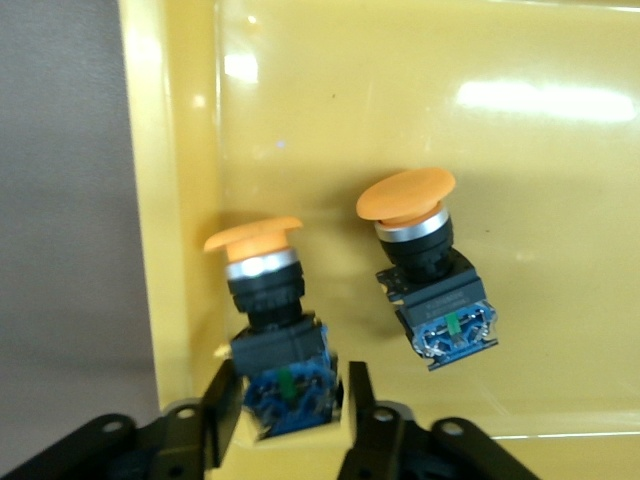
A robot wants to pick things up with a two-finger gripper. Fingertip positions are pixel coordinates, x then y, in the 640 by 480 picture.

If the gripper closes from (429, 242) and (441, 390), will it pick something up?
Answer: No

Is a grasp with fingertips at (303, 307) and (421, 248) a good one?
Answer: No

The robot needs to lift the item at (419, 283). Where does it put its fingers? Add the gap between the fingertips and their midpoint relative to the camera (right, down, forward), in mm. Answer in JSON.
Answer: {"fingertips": [[354, 285], [477, 237]], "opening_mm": 59, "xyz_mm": [42, 9, 174]}

